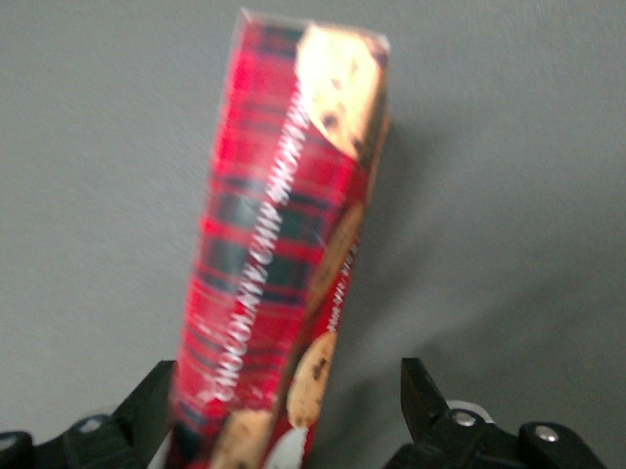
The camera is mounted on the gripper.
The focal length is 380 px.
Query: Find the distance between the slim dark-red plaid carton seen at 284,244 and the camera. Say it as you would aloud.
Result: Ten centimetres.
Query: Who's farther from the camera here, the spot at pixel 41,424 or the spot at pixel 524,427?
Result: The spot at pixel 41,424.
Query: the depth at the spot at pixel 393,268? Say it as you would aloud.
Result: Eighteen centimetres.
